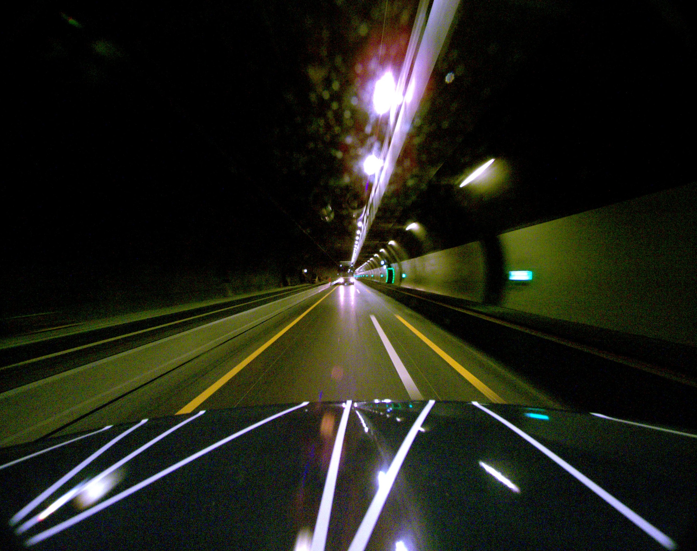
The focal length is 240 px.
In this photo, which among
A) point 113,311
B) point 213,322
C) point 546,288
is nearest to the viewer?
point 546,288

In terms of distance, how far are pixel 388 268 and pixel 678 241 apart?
3594cm

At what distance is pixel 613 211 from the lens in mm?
5607

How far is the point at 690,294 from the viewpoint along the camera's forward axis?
15.0ft

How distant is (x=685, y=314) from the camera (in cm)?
462

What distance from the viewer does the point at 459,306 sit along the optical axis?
39.1 feet

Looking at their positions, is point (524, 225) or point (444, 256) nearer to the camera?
point (524, 225)

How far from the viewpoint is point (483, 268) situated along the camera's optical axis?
1168 centimetres

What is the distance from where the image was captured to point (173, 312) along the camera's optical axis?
12443 millimetres

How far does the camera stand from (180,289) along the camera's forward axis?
14927 millimetres

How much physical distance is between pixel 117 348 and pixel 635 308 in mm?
12380

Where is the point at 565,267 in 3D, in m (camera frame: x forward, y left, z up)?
(7.20, -6.34, 0.33)

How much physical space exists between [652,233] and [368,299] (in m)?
13.1

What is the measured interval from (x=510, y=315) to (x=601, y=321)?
301 cm

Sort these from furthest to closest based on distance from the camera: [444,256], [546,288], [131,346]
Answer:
1. [444,256]
2. [546,288]
3. [131,346]

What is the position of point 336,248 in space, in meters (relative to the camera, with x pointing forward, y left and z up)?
(58.53, 3.19, 7.19)

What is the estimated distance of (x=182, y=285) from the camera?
15.2 metres

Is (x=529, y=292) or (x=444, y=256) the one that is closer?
(x=529, y=292)

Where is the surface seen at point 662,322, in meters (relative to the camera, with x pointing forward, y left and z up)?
(4.92, -6.29, -0.88)

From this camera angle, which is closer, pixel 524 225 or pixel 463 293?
pixel 524 225

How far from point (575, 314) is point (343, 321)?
22.6 ft

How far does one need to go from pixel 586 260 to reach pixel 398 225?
14.8 metres

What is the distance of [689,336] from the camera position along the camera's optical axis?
4.48m
